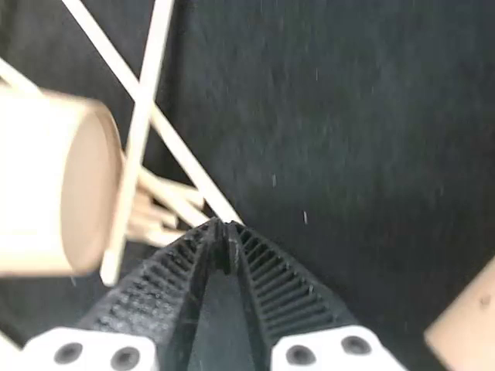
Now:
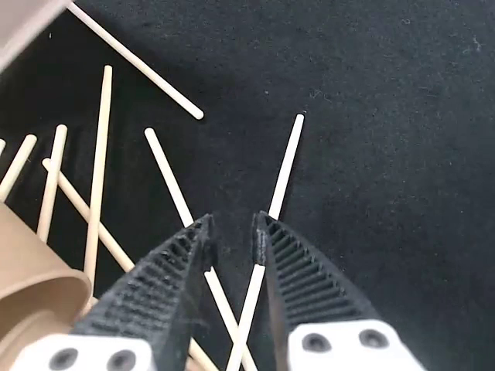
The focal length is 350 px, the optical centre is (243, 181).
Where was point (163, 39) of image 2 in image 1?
out of view
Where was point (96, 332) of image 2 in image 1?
on the gripper
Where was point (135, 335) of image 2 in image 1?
on the gripper
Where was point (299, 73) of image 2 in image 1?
out of view
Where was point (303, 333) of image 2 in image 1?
on the gripper
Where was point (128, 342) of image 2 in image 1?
on the gripper
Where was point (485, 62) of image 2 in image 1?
out of view
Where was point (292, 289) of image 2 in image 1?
on the gripper
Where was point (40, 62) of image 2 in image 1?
out of view
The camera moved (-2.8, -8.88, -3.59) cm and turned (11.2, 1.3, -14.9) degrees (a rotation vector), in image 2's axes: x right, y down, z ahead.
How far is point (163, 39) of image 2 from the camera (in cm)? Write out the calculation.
Same point in image 1: out of view, so can't triangulate
Depth ≈ 23.8 cm
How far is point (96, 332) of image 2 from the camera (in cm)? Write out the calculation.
Same point in image 1: it moves with the camera, so can't triangulate
Depth ≈ 8.1 cm
